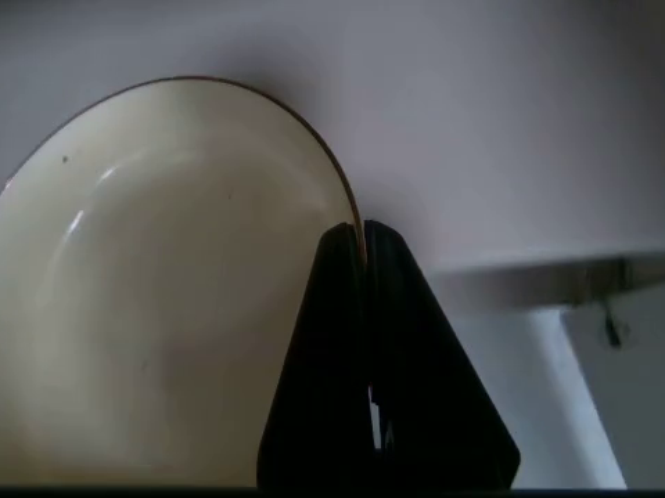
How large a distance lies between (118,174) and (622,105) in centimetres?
23.5

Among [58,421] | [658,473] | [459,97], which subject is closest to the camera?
[58,421]

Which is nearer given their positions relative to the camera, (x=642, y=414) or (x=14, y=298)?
(x=14, y=298)

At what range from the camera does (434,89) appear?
9.59 inches

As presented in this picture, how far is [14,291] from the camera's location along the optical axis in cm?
18.1

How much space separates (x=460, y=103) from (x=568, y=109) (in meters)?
0.05

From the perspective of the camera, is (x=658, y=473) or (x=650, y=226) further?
(x=658, y=473)

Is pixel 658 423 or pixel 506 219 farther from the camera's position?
pixel 658 423

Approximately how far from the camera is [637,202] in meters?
0.20

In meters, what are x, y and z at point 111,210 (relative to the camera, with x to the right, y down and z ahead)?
(-0.093, -0.016, 0.188)

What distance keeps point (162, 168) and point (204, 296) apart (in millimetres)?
57

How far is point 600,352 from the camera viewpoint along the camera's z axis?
0.41 metres

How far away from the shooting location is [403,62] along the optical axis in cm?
25.2

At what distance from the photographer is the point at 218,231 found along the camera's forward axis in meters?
0.18

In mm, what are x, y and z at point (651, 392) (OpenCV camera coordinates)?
(233, 105, 328)

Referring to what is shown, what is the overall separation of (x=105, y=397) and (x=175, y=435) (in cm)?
3.2

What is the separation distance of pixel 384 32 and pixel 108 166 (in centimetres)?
17.0

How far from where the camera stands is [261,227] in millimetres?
171

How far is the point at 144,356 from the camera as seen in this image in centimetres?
17.5

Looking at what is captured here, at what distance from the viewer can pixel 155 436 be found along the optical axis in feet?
0.56

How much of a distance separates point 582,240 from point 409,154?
0.304ft

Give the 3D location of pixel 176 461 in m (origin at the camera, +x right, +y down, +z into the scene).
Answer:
(-0.058, 0.079, 0.167)

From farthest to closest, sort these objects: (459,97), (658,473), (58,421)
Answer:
(658,473) > (459,97) > (58,421)
